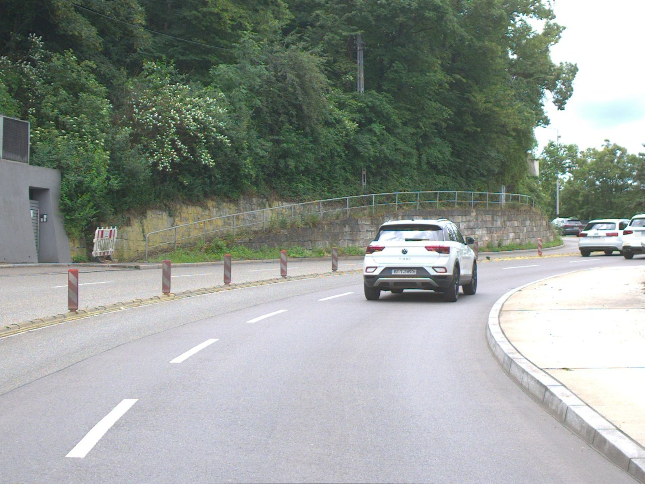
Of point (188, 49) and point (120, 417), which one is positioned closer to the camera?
point (120, 417)

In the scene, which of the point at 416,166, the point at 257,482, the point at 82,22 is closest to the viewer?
the point at 257,482

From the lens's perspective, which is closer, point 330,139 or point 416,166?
point 330,139

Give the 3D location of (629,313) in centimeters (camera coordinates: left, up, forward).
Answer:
(-451, -105, 2032)

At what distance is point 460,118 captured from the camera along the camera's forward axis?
2576 inches

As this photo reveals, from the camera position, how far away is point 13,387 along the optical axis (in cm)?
1244

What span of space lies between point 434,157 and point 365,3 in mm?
8508

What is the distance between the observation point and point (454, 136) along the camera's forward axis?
66229 millimetres

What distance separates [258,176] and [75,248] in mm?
11642

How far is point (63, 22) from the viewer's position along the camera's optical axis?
47146 mm

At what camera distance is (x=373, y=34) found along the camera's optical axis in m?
60.1

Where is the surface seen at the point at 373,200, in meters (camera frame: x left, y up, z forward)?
(-2.20, 1.77, 59.15)

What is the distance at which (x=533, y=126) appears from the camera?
216 feet

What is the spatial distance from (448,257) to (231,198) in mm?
25873

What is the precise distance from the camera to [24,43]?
152 ft

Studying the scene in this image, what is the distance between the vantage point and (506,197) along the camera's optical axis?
73031 millimetres

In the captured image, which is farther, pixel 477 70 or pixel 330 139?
pixel 477 70

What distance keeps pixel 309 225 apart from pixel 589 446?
4232 cm

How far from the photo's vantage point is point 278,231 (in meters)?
50.6

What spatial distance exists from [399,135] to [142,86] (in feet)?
50.1

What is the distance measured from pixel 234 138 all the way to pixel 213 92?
1.85 metres

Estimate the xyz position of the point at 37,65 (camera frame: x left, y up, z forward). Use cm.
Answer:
(921, 568, 4462)

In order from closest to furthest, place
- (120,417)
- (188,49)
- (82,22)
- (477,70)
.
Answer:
(120,417) < (82,22) < (188,49) < (477,70)
